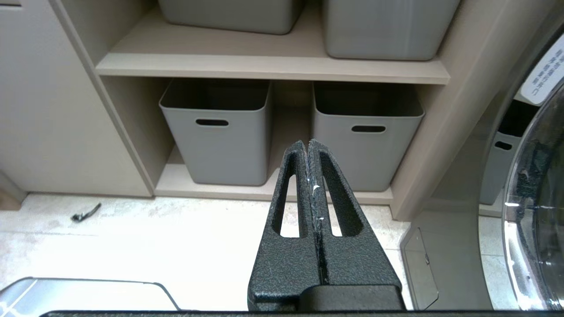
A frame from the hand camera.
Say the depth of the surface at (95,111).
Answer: 60.1 cm.
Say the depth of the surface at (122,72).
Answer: 55.2 cm.
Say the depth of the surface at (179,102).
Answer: 72.0 cm.
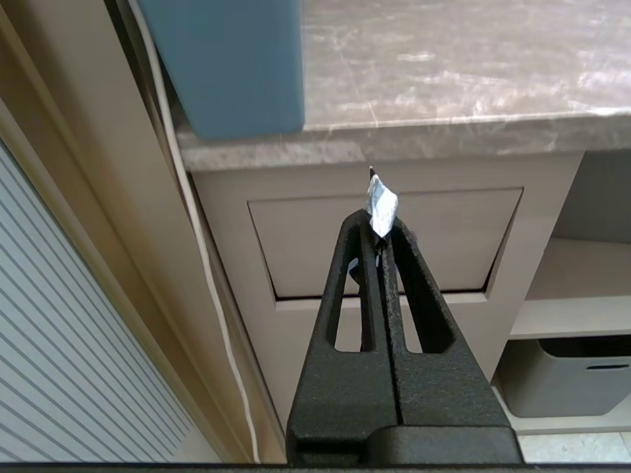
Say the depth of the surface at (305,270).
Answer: 53.5 cm.
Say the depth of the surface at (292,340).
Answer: 62.3 cm.
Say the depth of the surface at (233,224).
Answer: 46.2 cm.
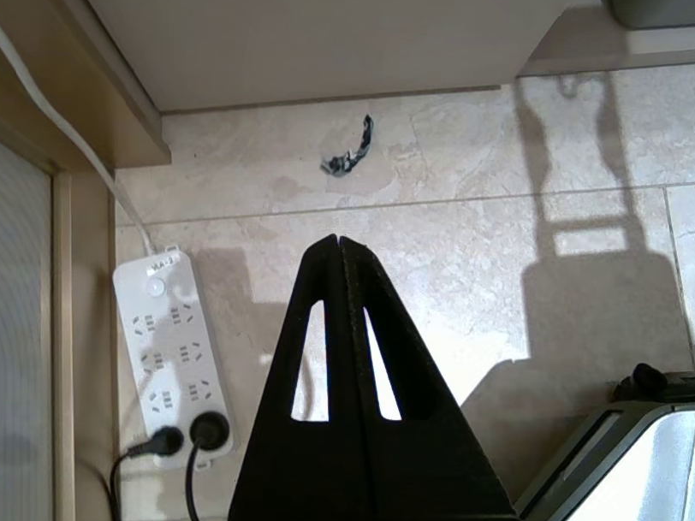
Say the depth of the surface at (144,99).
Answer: 54.3 cm.
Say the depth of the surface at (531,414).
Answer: 59.5 cm.
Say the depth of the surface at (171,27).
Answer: 45.4 cm.
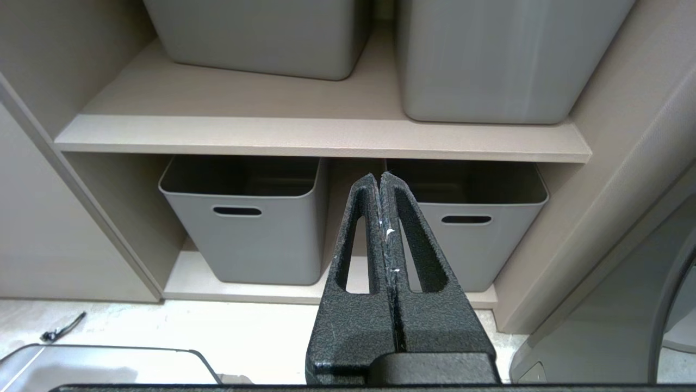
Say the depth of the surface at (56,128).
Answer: 45.0 cm.
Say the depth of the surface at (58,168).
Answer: 46.1 cm.
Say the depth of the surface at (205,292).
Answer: 71.6 cm.
